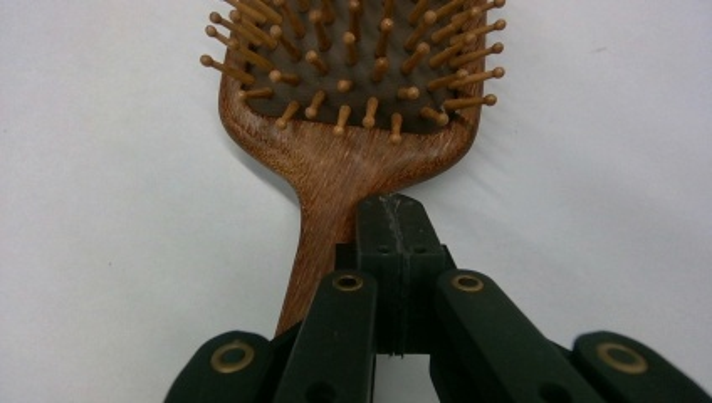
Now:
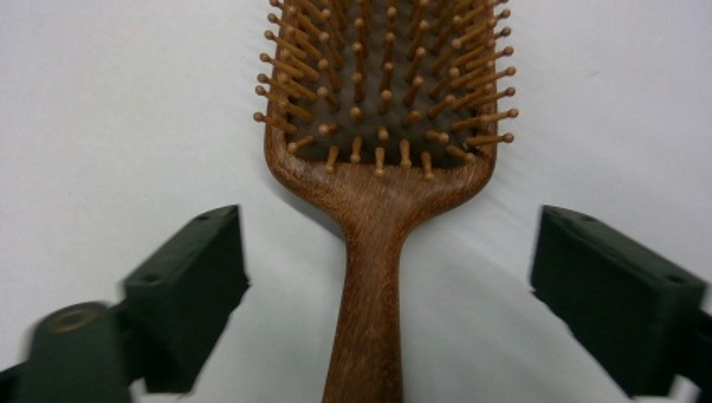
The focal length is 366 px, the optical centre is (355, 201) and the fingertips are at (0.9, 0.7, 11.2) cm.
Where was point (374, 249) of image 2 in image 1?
[330, 219]
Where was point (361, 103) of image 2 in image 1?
[326, 52]
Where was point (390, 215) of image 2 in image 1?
[352, 182]
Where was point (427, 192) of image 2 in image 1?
[396, 159]
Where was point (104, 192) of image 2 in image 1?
[44, 133]
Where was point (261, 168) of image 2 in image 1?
[216, 122]
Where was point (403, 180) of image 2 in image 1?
[370, 144]
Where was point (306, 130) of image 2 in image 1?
[263, 80]
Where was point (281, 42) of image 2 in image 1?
out of view
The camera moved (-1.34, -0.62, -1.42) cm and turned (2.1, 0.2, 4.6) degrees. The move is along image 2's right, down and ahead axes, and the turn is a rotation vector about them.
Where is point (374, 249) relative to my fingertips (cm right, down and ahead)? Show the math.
Same point in image 1: (330, 219)
Lens distortion: small
Corrected for the turn = (330, 219) rotated by (-2.1, -0.2, -4.6) degrees = (331, 234)
Parallax in x = 331 - 374 = -43 px
Pixels from centre = 331 - 355 = -24 px
Depth = (focal length · move right - pixels from centre · move ahead) / parallax = (366 · (-1.34) - (-24) · (-1.42)) / (-43) = (-490.44 - 34.08) / (-43) = -524.52 / (-43) = 12.2 cm
Right of the camera = (x - centre x) · depth / focal length = (374 - 355) · 12.2 / 366 = 0.6 cm
Down from the camera = (y - centre y) · depth / focal length = (249 - 201) · 12.2 / 366 = 1.6 cm
From the fingertips = (right, down, depth) - fingertips = (0.6, 1.6, 12.2) - (0.9, 0.7, 11.2) = (-0.3, 0.9, 1.0) cm
Is that point where the fingertips would close? maybe
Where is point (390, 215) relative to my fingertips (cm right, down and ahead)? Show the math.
Same point in image 1: (352, 182)
Lens distortion: small
Corrected for the turn = (352, 182) rotated by (-2.1, -0.2, -4.6) degrees = (350, 196)
Parallax in x = 350 - 390 = -40 px
Pixels from centre = 350 - 355 = -5 px
Depth = (focal length · move right - pixels from centre · move ahead) / parallax = (366 · (-1.34) - (-5) · (-1.42)) / (-40) = (-490.44 - 7.1) / (-40) = -497.54 / (-40) = 12.4 cm
Right of the camera = (x - centre x) · depth / focal length = (390 - 355) · 12.4 / 366 = 1.2 cm
Down from the camera = (y - centre y) · depth / focal length = (215 - 201) · 12.4 / 366 = 0.5 cm
From the fingertips = (right, down, depth) - fingertips = (1.2, 0.5, 12.4) - (0.9, 0.7, 11.2) = (0.3, -0.2, 1.2) cm
Is that point where the fingertips would close? maybe
